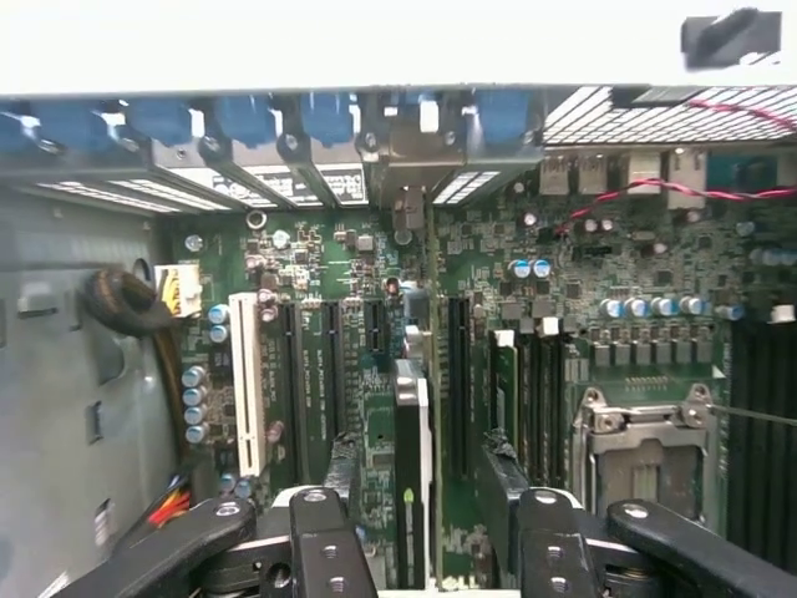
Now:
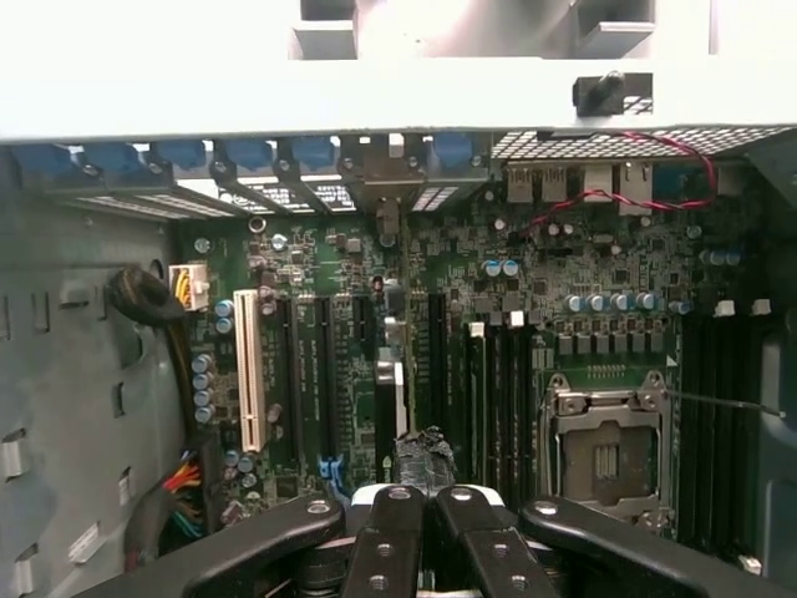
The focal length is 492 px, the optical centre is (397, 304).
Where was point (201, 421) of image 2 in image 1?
[192, 441]
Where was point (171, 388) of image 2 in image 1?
[158, 406]
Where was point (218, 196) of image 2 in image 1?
[212, 186]
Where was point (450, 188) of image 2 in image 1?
[489, 173]
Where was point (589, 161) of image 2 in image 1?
[636, 146]
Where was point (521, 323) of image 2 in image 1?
[555, 331]
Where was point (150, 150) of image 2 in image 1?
[124, 122]
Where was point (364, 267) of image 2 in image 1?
[376, 267]
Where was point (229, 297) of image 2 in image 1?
[224, 301]
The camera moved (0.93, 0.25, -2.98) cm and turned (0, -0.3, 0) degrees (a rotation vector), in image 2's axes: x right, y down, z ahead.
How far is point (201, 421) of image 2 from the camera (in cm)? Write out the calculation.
Same point in image 1: (192, 441)
Lens distortion: small
Corrected for the turn = (192, 441) rotated by (0, 0.3, 0) degrees = (195, 441)
Shift in y = 441 − 421 = 20 px
Pixels from centre = 441 − 304 = 137 px
Depth = (focal length × move down − pixels from centre × move ahead) ÷ shift = (492 × 0.25 − 137 × (-2.98)) ÷ 20 = (123 − (-408.26)) ÷ 20 = 531.26 ÷ 20 = 26.6 cm
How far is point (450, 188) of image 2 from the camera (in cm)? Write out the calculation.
Same point in image 1: (489, 173)
Lens distortion: small
Corrected for the turn = (489, 173) rotated by (0, 0.3, 0) degrees = (492, 173)
Shift in x = 492 − 450 = 42 px
Pixels from centre = 492 − 397 = 95 px
Depth = (focal length × move right − pixels from centre × move ahead) ÷ shift = (492 × 0.93 − 95 × (-2.98)) ÷ 42 = (457.56 − (-283.1)) ÷ 42 = 740.66 ÷ 42 = 17.6 cm
